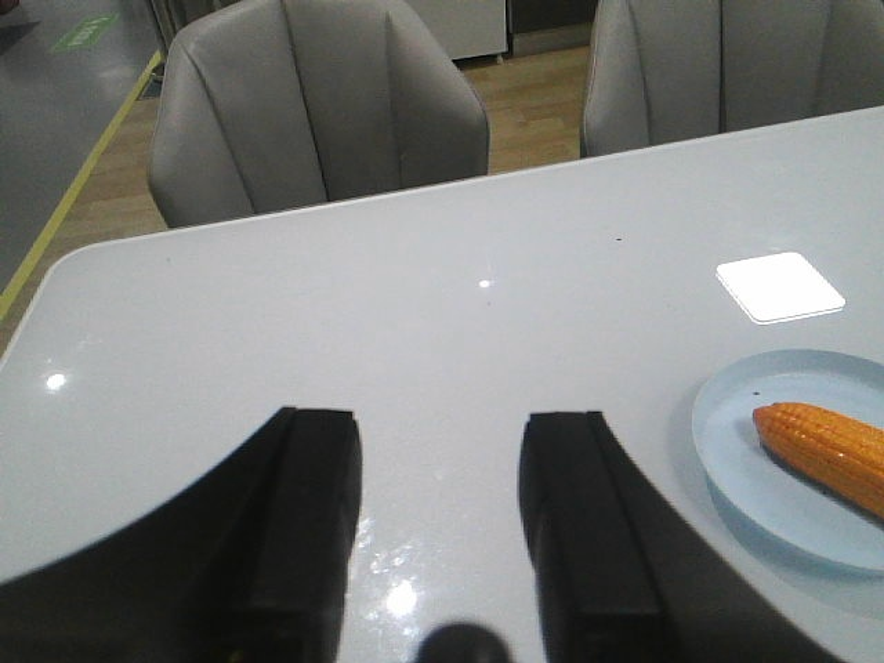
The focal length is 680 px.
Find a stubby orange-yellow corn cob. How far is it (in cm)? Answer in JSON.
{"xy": [821, 442], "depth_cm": 43.7}
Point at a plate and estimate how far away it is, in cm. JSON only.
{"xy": [783, 504], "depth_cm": 44.3}
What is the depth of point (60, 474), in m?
0.54
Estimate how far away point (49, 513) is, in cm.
51.0
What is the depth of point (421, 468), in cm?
50.2
